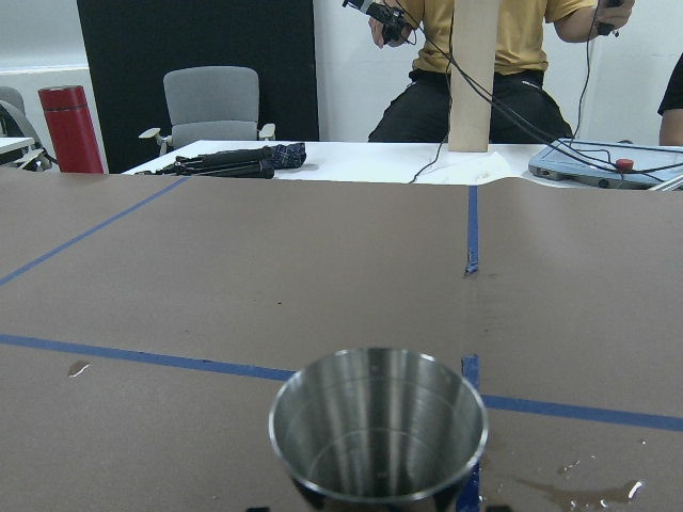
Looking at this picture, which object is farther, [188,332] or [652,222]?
[652,222]

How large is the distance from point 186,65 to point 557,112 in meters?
1.75

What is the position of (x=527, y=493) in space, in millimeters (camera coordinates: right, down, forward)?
(84, 106, 223)

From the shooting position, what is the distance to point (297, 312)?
0.37 meters

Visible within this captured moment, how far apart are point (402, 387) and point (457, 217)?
43.0 centimetres

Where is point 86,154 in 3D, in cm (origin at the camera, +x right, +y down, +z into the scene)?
(-40.1, -16.5, 78.0)

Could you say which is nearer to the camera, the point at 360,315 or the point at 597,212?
the point at 360,315

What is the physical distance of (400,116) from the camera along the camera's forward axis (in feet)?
4.83

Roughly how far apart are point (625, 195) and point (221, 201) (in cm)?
48.0

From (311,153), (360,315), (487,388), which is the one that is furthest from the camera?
(311,153)

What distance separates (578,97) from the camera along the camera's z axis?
2.25m

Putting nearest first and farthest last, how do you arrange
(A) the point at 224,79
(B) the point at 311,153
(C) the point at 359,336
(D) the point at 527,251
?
1. (C) the point at 359,336
2. (D) the point at 527,251
3. (B) the point at 311,153
4. (A) the point at 224,79

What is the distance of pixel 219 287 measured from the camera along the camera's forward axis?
1.357ft

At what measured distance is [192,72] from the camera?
7.420 ft

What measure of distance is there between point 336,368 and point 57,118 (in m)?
0.79

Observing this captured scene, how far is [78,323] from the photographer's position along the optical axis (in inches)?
14.62

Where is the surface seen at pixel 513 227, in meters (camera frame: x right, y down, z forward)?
(0.173, -0.031, 0.501)

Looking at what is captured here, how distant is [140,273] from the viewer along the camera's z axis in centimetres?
44.3

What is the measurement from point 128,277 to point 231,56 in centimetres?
215.3

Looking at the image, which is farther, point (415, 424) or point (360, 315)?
point (360, 315)

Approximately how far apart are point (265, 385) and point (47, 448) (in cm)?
11.8

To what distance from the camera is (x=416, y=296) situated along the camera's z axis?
38.7 cm

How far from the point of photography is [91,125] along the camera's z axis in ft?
2.59
